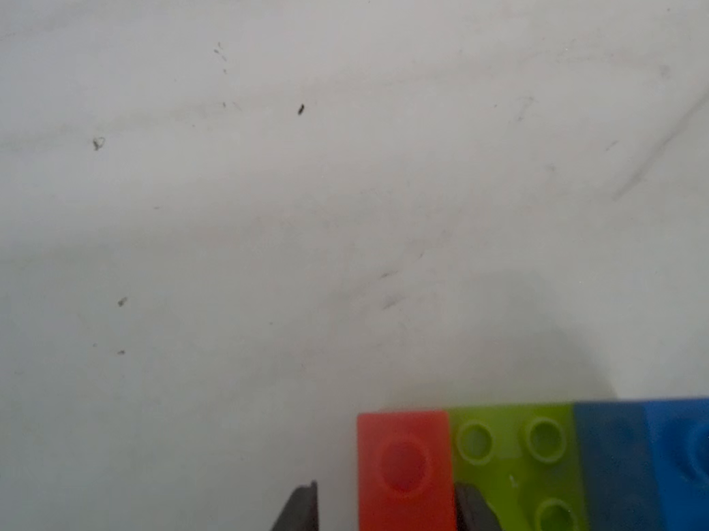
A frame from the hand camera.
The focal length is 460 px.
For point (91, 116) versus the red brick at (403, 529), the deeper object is point (91, 116).
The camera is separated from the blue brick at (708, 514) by 6.6 centimeters.
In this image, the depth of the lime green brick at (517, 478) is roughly 10.2 centimeters.
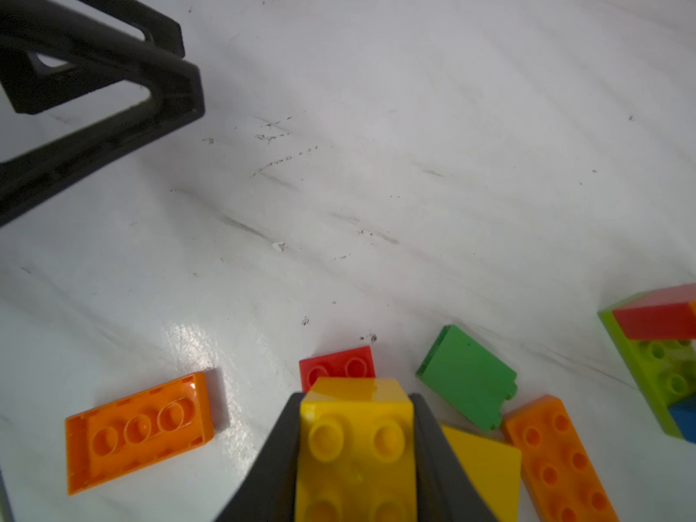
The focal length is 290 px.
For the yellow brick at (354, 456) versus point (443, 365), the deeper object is point (443, 365).
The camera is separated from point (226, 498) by 14.9 centimeters.
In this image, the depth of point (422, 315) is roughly 16.7 centimeters.
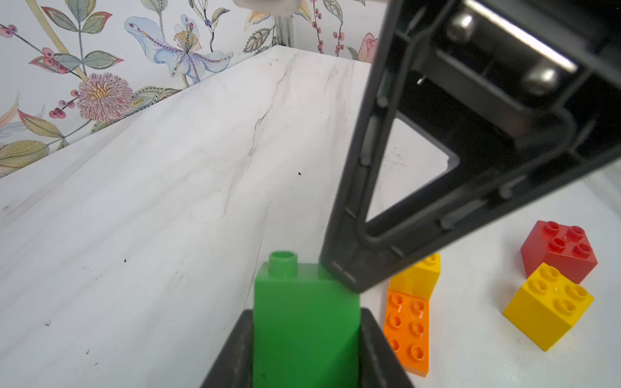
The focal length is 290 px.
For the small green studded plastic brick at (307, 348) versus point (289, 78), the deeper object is point (289, 78).
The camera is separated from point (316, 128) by 43.2 centimeters.
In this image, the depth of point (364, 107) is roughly 6.3 centimeters.
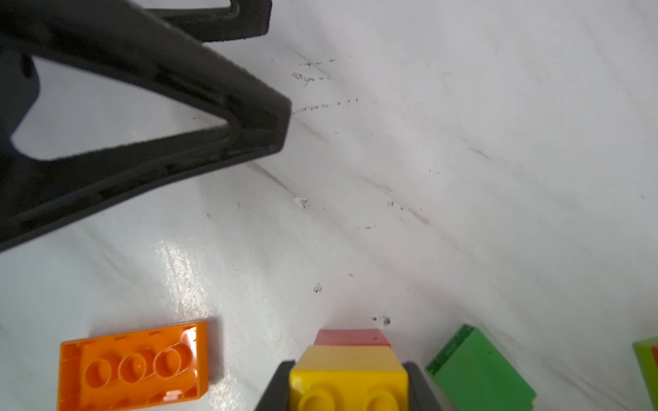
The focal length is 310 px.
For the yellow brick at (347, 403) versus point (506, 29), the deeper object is point (506, 29).
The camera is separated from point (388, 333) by 15.6 centimeters.
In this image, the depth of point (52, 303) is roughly 16.5 centimeters.
